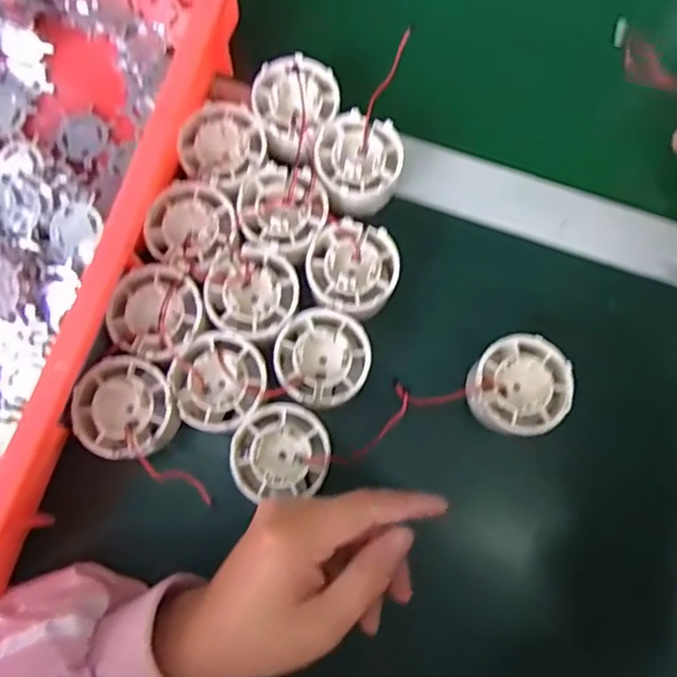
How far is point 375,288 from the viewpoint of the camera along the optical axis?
0.342m

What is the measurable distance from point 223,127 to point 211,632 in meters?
0.275

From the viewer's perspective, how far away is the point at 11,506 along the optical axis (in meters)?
0.279

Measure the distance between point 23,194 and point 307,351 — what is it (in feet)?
0.631

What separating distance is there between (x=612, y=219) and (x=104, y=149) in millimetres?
334

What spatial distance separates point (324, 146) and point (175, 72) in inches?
3.59

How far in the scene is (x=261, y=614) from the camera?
253 millimetres

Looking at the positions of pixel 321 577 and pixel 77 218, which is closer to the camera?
pixel 321 577

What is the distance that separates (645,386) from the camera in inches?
15.25

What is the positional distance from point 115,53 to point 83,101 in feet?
0.125

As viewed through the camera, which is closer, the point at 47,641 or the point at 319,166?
the point at 47,641

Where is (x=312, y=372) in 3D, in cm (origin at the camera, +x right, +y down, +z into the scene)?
(-1.4, 1.9, 33.9)

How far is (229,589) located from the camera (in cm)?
26.7

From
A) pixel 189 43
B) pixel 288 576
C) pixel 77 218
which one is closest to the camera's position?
pixel 288 576

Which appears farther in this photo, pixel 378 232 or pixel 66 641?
pixel 378 232

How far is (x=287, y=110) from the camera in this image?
0.367 m

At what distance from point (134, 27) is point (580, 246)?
326 millimetres

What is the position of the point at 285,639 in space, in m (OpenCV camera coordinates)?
(-0.022, 0.127, 0.253)

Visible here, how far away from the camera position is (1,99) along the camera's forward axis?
1.269 ft

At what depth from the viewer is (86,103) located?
15.55 inches

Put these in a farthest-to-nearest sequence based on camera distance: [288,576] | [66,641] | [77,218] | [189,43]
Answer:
[77,218] → [189,43] → [66,641] → [288,576]

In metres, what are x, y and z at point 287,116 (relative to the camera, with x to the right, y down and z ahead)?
(-0.031, -0.136, 0.368)

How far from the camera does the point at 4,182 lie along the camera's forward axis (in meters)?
0.356
